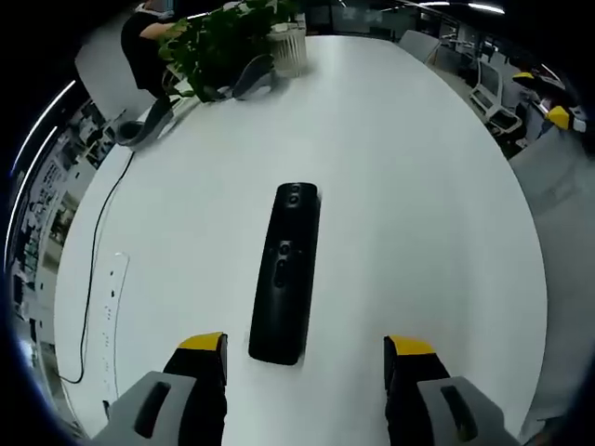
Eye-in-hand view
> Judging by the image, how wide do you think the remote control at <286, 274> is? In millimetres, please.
44 mm
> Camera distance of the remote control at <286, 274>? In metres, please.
0.146 m
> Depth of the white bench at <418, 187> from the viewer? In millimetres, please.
180 mm
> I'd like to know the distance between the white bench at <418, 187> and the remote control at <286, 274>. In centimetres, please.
16.0 cm
